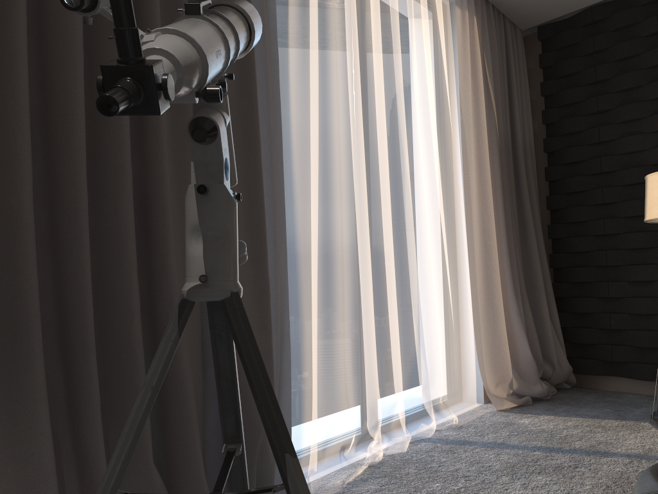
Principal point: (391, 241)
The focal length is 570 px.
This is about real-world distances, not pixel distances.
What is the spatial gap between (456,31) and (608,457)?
259 centimetres

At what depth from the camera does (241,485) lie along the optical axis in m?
1.17

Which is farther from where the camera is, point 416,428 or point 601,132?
point 601,132

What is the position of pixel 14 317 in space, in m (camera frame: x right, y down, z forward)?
(-0.81, 0.16, 1.22)

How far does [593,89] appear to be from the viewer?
3708 mm

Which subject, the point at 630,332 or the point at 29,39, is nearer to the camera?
the point at 29,39

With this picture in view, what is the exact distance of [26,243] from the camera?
1.24 meters

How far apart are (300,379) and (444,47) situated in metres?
1.98

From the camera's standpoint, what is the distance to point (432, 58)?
3069 millimetres

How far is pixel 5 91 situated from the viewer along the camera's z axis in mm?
1252

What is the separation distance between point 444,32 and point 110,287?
2.43m

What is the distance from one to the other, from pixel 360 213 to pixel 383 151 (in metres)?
0.33

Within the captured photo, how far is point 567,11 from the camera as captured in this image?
378 centimetres

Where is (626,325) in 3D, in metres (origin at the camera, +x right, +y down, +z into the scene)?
(1.46, 0.52, 3.50)

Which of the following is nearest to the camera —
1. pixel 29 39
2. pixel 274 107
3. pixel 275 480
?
pixel 29 39

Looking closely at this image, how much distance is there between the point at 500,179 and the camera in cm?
337

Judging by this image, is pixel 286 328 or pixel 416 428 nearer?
pixel 286 328

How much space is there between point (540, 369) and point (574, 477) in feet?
4.68

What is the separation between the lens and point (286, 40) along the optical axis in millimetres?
2133

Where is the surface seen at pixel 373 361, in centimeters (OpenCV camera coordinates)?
(-7, 50, 234)

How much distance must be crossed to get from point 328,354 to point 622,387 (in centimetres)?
223

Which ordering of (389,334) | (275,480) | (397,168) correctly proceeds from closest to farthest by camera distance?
(275,480) < (389,334) < (397,168)

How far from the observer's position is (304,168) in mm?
2128
